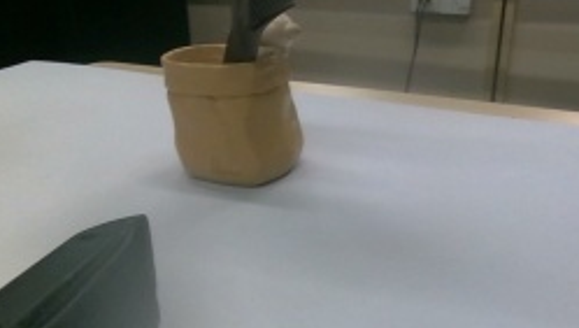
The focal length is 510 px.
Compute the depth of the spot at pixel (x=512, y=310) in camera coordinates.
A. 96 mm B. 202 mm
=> B.
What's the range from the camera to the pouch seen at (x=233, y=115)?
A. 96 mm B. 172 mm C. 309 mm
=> C.
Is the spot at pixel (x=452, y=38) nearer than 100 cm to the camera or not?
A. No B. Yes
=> A.
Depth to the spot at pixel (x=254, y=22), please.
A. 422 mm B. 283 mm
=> B.
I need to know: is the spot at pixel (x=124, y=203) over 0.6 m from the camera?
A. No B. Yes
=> A.
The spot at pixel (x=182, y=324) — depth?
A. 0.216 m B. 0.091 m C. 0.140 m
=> A.
